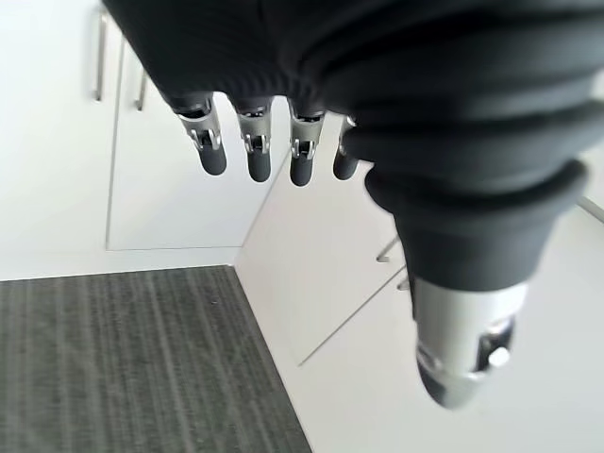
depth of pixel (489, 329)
0.064m
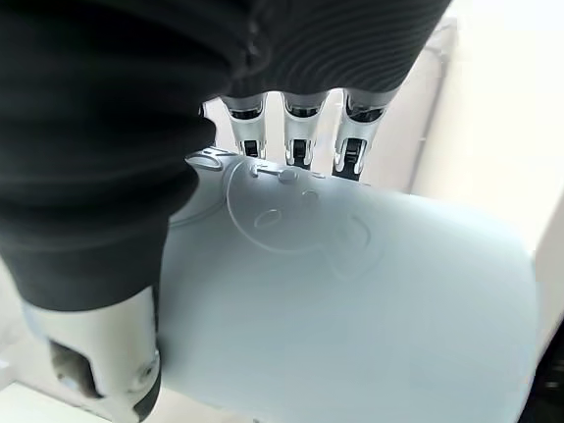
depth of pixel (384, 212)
0.115m
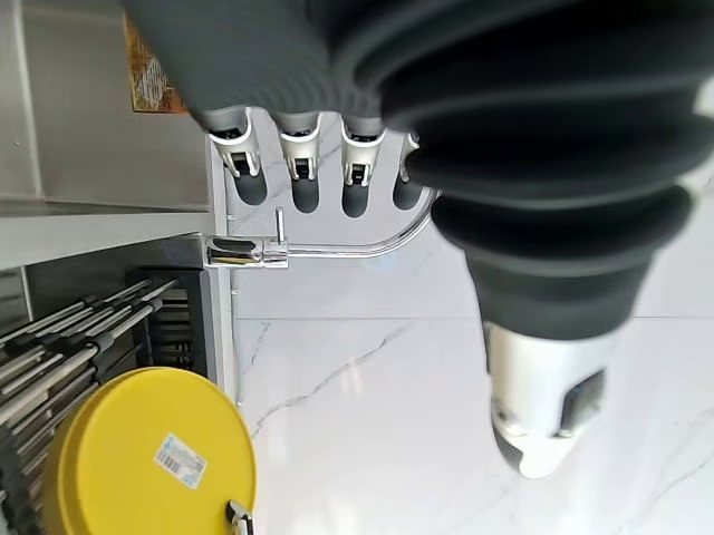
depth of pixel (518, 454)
0.123m
